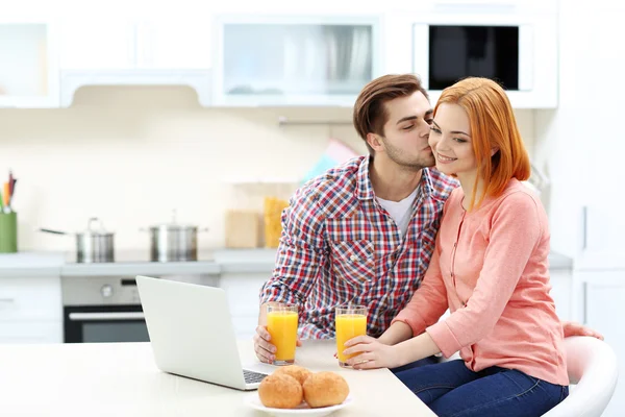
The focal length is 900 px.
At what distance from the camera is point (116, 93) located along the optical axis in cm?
403

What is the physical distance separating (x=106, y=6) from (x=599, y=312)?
2.37 m

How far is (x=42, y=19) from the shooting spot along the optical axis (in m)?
3.67

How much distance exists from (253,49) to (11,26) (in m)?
1.00

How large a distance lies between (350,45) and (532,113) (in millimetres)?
976

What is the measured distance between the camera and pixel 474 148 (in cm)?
201

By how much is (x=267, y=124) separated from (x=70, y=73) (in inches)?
35.6

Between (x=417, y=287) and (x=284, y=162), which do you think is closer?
(x=417, y=287)

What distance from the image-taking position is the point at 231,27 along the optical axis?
3734 millimetres

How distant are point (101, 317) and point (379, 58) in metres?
1.54

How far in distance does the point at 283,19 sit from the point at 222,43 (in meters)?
0.27

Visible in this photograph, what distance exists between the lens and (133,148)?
4.05 meters

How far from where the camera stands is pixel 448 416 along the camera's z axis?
1.94 meters

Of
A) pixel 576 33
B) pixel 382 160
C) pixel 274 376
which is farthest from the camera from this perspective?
pixel 576 33

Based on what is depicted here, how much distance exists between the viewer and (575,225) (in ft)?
11.7

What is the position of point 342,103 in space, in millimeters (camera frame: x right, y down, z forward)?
(125, -440, 3768)

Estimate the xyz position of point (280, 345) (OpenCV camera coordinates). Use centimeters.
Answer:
(-7, 29, 193)

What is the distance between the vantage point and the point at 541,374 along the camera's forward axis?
6.50 ft

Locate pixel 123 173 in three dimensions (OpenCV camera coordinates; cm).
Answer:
(-86, -16, 405)

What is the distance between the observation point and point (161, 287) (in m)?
1.78

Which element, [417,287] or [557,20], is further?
[557,20]

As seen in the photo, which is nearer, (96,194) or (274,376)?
(274,376)

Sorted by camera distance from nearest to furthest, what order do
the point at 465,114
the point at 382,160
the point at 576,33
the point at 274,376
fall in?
1. the point at 274,376
2. the point at 465,114
3. the point at 382,160
4. the point at 576,33
